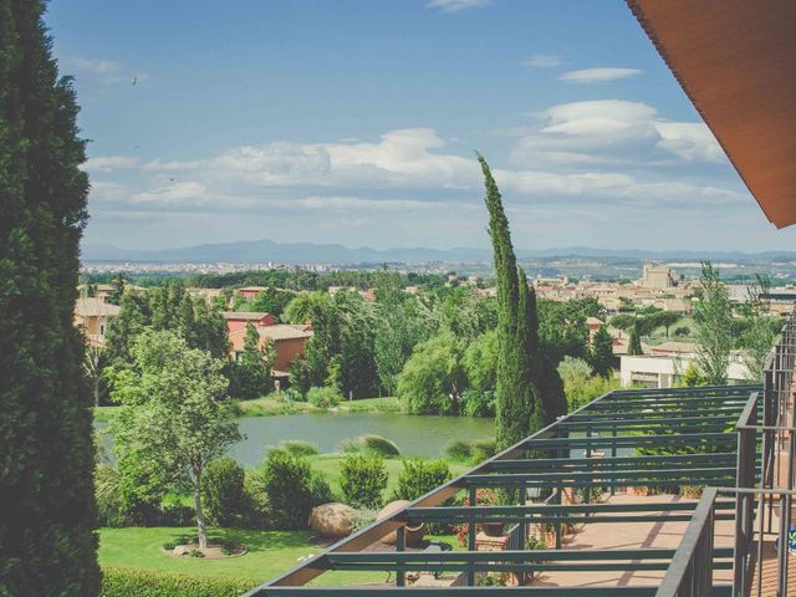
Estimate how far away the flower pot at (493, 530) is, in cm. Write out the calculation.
Endpoints: (482, 529), (505, 529)
Physical span ≈ 34.2 cm
Apparent span = 505 - 482 = 23 px
Focal length ≈ 920 px
Depth = focal length × physical span / apparent span = 920 × 34.2 / 23 = 1368.0 cm
